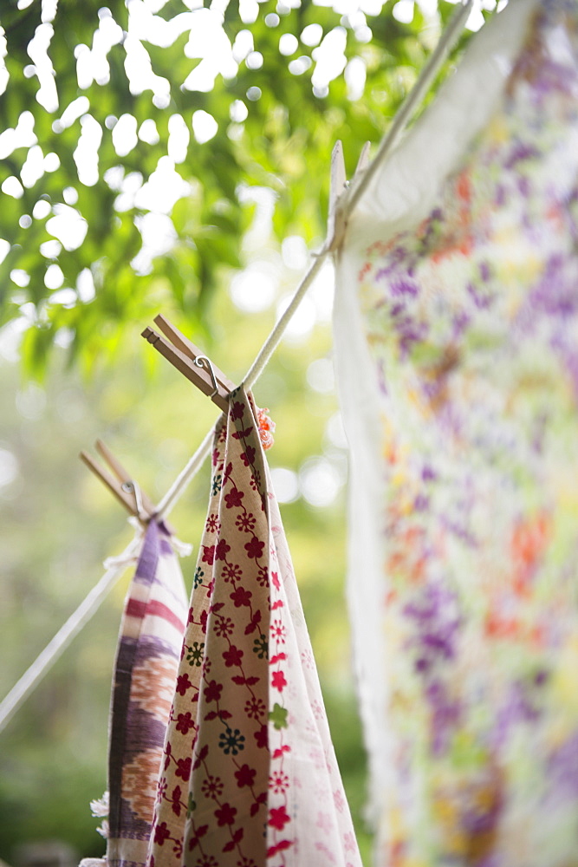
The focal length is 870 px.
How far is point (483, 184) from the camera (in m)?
0.535
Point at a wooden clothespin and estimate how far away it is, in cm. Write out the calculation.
Pixel: (340, 194)
Opposite edges: (330, 250), (340, 142)
Size in the image = √((340 - 330)² + (250 - 142)²) = 108 px
Physical size ≈ 7.5 cm
Distance = focal length · physical size / size in the image = 870 · 7.5 / 108 = 60.4 cm
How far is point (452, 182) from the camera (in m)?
0.547
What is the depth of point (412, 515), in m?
0.507
